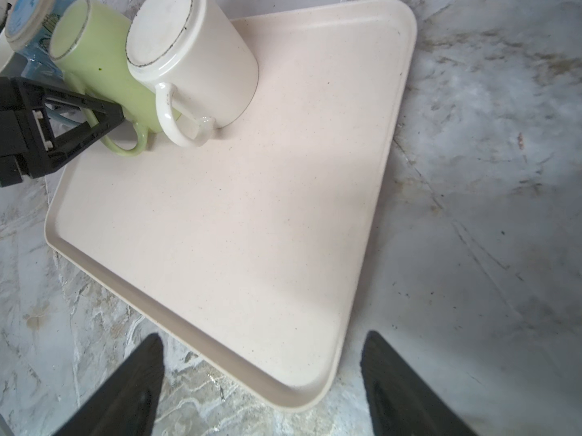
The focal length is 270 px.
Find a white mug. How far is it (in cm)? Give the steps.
Location: (191, 59)
Edges: (149, 88), (233, 27)
Size in pixels = √((233 − 149)² + (88 − 27)²) = 104 px
Real size ≈ 7.5 cm
Depth = focal length × real size / size in pixels = 270 × 7.5 / 104 = 19.5 cm
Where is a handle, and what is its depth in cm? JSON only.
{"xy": [164, 88], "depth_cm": 19.6}
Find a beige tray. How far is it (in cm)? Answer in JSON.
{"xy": [221, 232], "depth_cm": 22.7}
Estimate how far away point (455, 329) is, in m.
0.144
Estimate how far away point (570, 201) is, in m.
0.135
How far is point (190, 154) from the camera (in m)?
0.268
